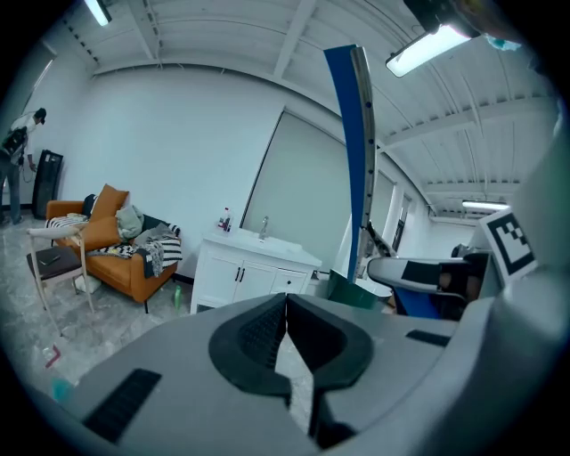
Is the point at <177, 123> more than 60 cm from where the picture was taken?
yes
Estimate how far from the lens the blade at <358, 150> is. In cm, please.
8.7 cm
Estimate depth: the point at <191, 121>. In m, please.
1.141 m
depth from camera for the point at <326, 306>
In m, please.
0.079 m
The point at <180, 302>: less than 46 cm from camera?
no
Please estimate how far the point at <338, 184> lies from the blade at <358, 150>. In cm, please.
216.1 cm
